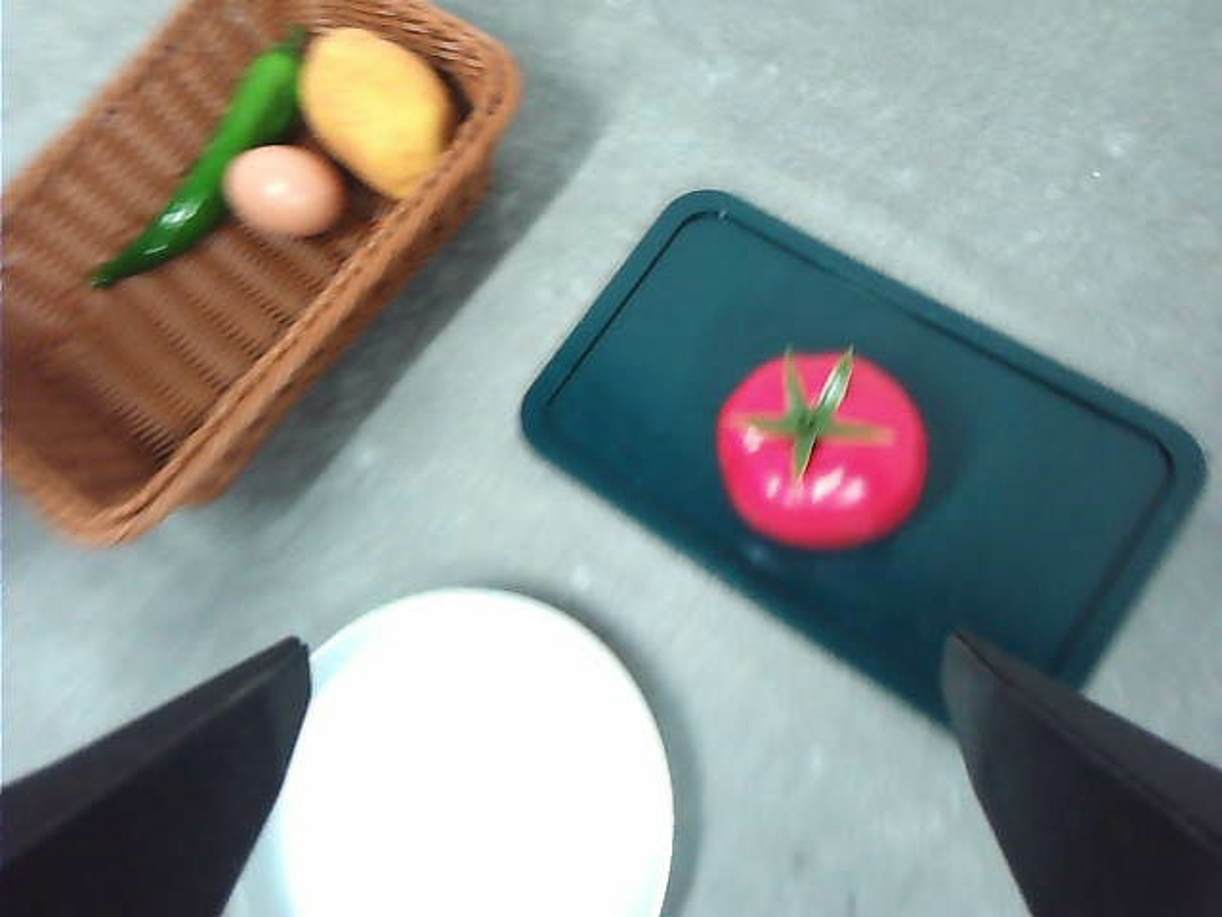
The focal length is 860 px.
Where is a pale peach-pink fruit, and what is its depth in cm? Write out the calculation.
Location: (283, 188)
Edge pixels: (227, 201), (344, 183)
Size in pixels = √((344 - 227)² + (201 - 183)²) = 118 px
True size ≈ 5.7 cm
Depth = focal length × true size / size in pixels = 860 × 5.7 / 118 = 41.5 cm
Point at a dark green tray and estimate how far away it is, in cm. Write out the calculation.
Location: (1041, 526)
Edge pixels: (602, 294), (1125, 613)
Size in pixels = √((1125 - 602)² + (613 - 294)²) = 613 px
True size ≈ 26.3 cm
Depth = focal length × true size / size in pixels = 860 × 26.3 / 613 = 36.9 cm
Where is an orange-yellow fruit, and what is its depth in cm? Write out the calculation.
Location: (373, 106)
Edge pixels: (308, 50), (440, 160)
Size in pixels = √((440 - 308)² + (160 - 50)²) = 172 px
True size ≈ 7.9 cm
Depth = focal length × true size / size in pixels = 860 × 7.9 / 172 = 39.5 cm
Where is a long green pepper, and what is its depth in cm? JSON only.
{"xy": [212, 161], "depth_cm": 42.9}
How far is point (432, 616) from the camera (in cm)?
37.9
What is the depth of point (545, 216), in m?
0.443
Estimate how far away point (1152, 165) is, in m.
0.404
